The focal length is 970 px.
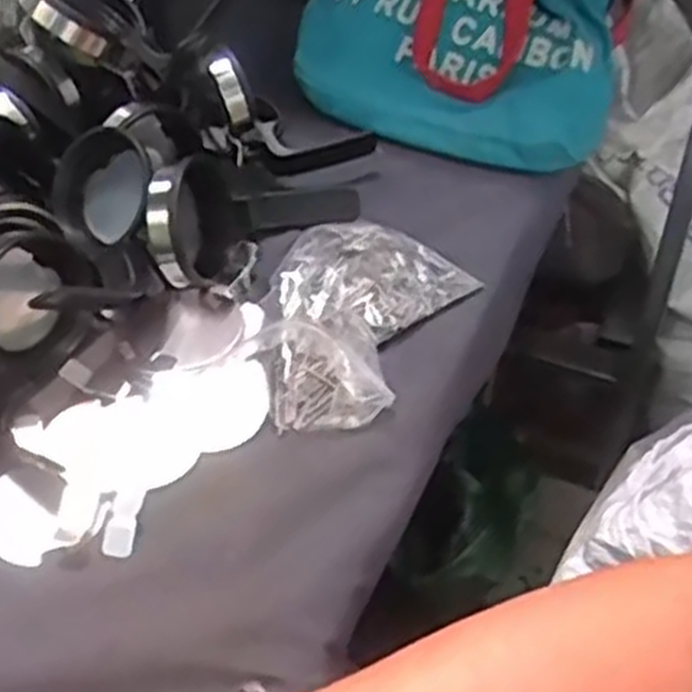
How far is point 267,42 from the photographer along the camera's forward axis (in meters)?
0.729

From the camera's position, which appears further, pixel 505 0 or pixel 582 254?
pixel 582 254

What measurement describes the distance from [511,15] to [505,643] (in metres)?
0.439

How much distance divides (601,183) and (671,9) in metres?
0.214

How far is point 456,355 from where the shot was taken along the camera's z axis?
55.0cm

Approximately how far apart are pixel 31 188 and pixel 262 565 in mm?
281

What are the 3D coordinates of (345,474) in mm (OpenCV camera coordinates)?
(0, 62, 472)

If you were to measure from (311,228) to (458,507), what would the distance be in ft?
1.176

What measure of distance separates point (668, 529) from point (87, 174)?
1.207ft

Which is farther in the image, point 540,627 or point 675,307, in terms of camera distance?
point 675,307

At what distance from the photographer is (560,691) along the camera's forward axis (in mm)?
316

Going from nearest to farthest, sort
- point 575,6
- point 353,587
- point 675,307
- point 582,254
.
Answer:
point 353,587, point 575,6, point 675,307, point 582,254

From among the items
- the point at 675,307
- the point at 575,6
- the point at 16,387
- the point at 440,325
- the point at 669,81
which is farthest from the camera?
the point at 669,81

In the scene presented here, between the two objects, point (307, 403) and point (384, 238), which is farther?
point (384, 238)

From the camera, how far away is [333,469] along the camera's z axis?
474mm

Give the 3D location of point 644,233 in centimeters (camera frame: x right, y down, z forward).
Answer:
(28.1, -10.6, 92.2)

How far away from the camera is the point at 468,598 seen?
81.4cm

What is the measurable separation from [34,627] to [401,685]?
170mm

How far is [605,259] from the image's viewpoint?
1.183m

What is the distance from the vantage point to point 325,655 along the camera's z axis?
0.412 meters

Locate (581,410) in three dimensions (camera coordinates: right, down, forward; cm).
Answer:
(24.1, 6.6, 101.1)

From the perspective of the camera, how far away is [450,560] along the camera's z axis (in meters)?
0.826

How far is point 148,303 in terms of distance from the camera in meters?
0.535
